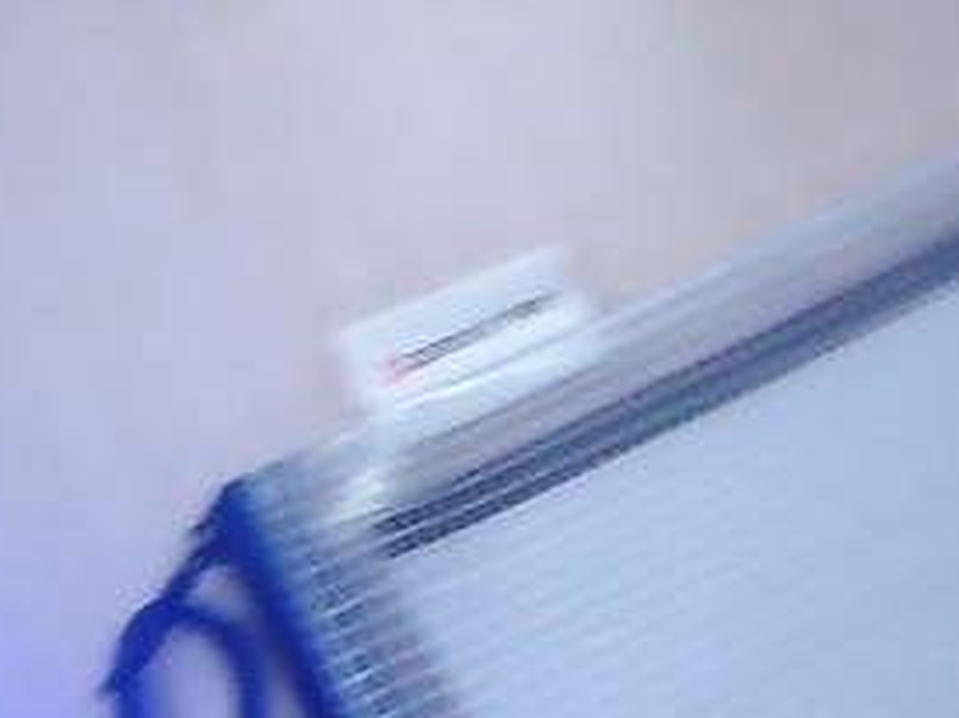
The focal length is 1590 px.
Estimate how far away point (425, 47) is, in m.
0.293
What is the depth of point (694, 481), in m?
0.246
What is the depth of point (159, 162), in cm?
28.8
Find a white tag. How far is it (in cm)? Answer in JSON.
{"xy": [519, 309], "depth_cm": 26.4}
